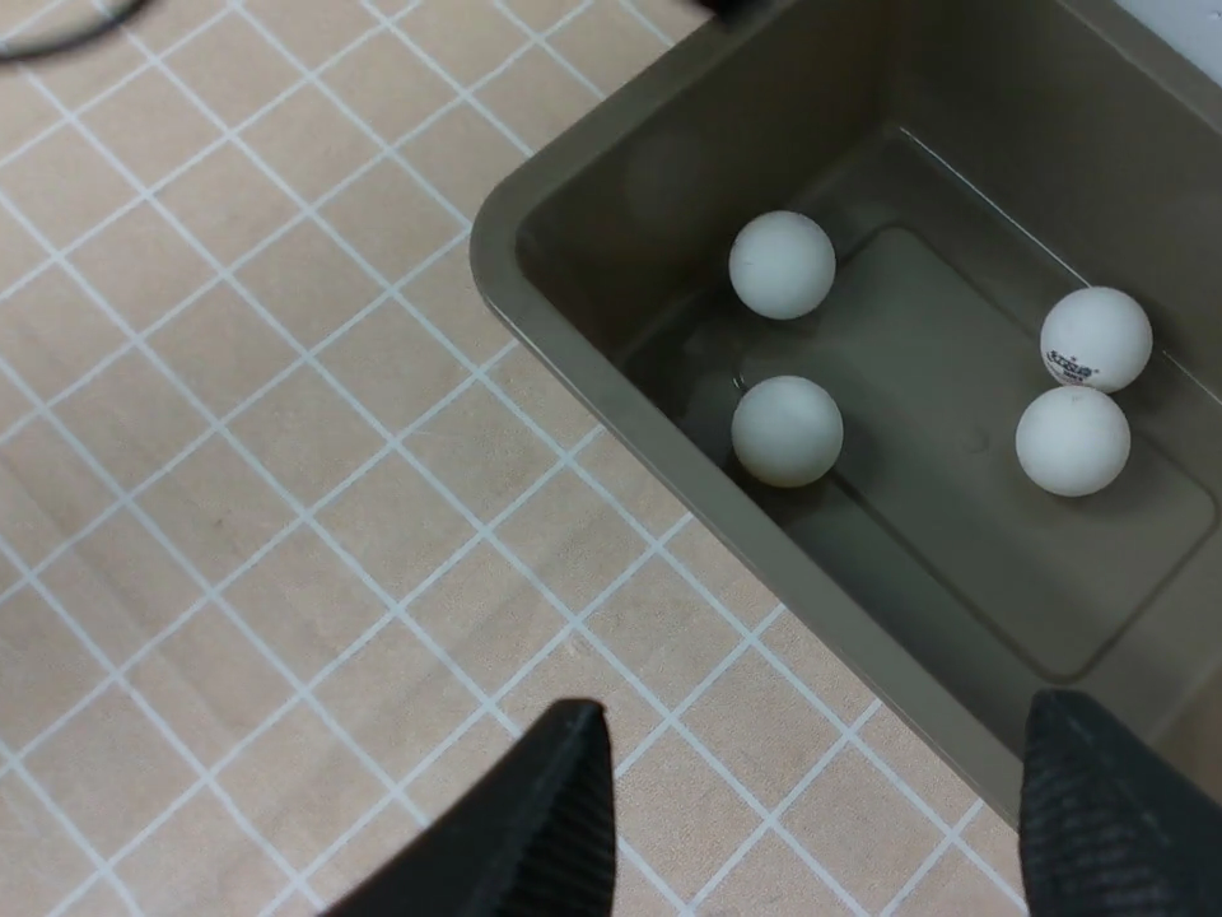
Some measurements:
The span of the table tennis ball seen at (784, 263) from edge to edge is 39 millimetres.
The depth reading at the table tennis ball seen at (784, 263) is 427 millimetres.
